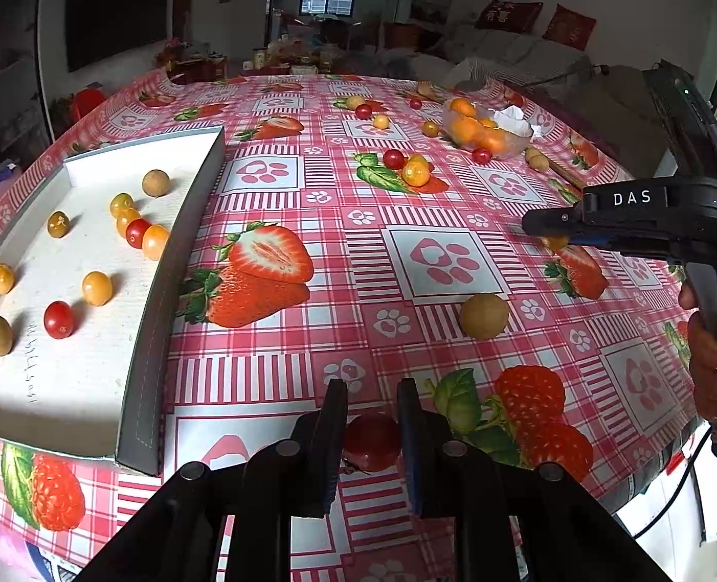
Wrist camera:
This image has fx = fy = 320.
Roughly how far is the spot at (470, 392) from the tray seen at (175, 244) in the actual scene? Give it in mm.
175
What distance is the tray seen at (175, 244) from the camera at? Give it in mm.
154
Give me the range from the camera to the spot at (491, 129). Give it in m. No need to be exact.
0.31
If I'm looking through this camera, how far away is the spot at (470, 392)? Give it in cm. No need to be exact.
14
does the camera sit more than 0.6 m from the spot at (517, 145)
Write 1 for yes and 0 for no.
0
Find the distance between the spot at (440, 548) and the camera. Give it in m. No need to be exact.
0.09
